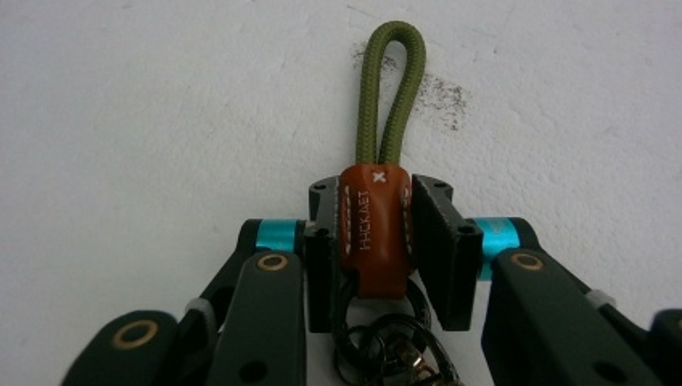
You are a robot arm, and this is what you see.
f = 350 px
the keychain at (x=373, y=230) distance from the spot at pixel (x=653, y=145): 11.5cm.
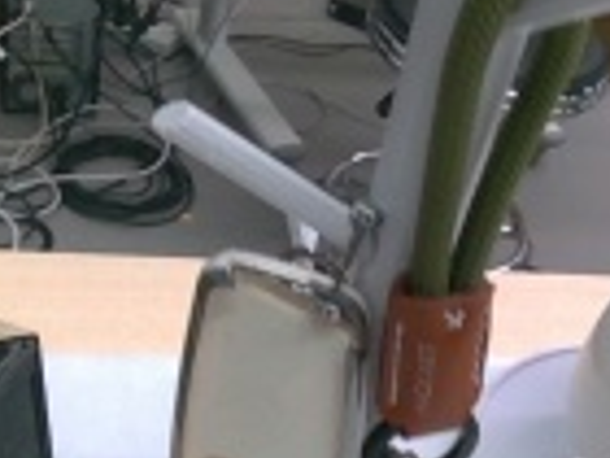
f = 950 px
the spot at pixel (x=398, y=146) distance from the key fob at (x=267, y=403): 6.1cm.
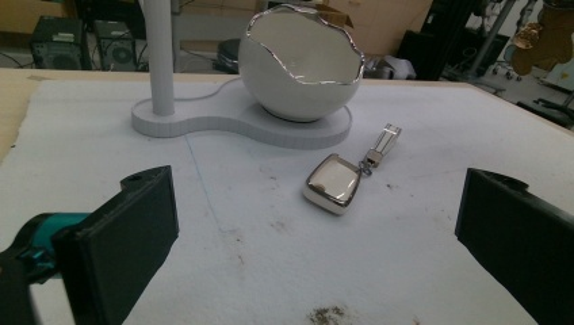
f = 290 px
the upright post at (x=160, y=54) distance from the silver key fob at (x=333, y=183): 18.7cm.
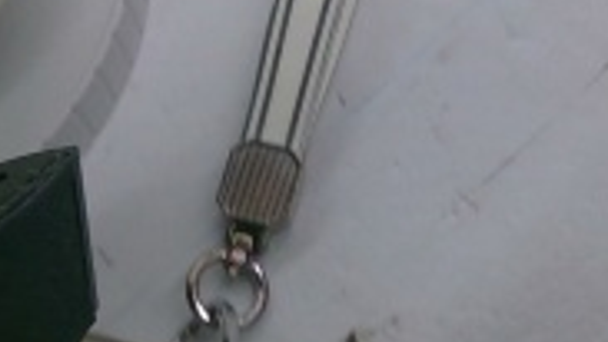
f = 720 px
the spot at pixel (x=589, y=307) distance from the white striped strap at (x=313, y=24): 8.9cm.
